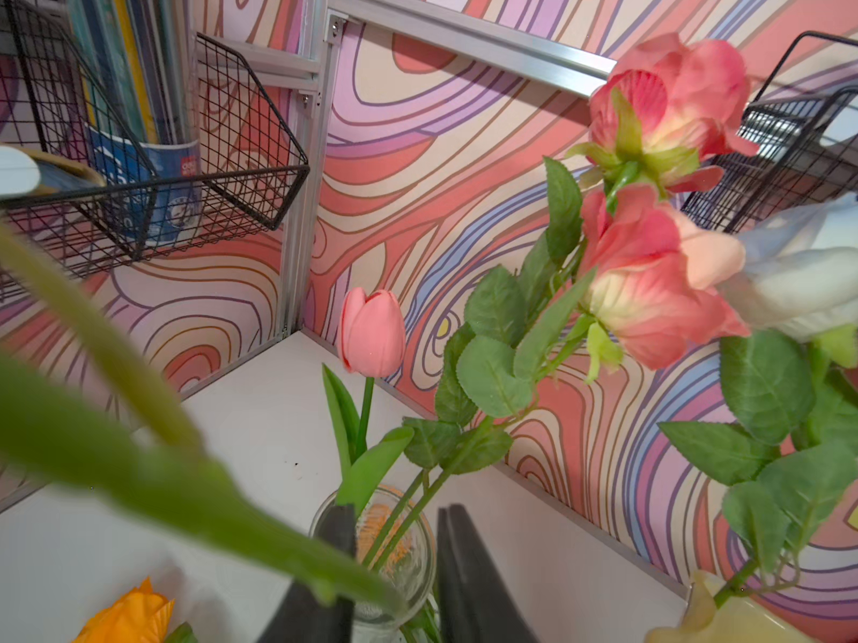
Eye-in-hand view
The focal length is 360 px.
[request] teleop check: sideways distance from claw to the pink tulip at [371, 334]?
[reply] Left by 1.8 cm.
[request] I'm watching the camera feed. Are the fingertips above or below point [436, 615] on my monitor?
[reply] Above.
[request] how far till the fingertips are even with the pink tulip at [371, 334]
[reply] 10.3 cm.
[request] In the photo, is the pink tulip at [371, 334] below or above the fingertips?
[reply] Above.
